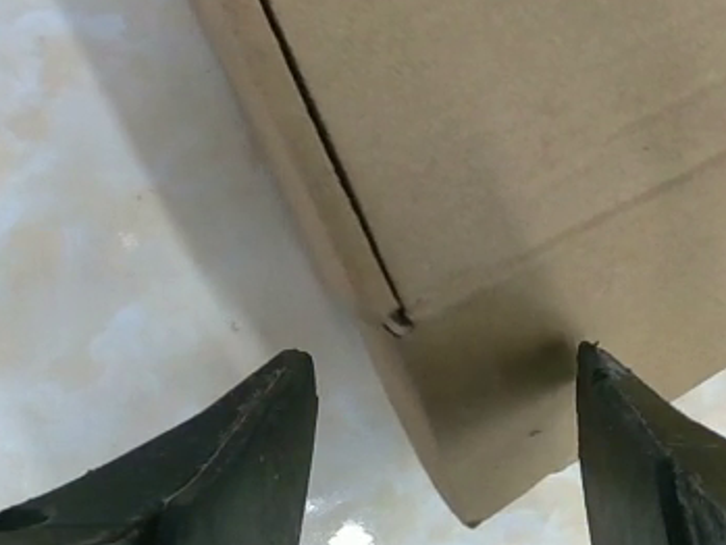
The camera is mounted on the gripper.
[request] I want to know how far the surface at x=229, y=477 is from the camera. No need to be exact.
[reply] 4 in.
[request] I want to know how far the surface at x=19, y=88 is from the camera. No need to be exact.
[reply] 7 in.
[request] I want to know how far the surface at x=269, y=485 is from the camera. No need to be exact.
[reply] 4 in.
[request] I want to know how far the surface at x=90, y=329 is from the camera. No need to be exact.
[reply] 7 in.
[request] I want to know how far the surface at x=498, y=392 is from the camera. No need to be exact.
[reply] 6 in.
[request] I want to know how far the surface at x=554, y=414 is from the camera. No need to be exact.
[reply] 6 in.
